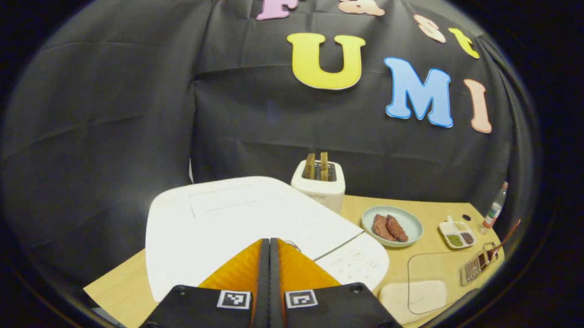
I'd like the distance from the camera to the spot at pixel column 145, row 78. No need to be exact.
507mm
In terms of distance from the camera, does the spot at pixel column 131, row 228 exceed the spot at pixel column 251, row 288?
Yep
In the actual world, the spot at pixel column 210, row 46 is how far from the spot at pixel column 131, row 228? No need to be exact.
1143mm
Camera-to-spot at pixel column 226, row 111 range? No need to be exact.
771mm
what is distance of the spot at pixel column 182, row 141 to the camera
No need to be exact.
778mm
